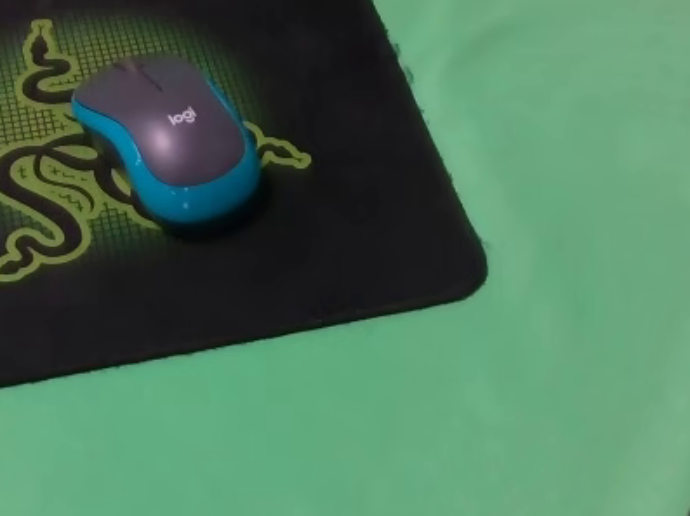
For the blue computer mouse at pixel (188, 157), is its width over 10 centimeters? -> No.
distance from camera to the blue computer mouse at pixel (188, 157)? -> 41.5 centimeters.
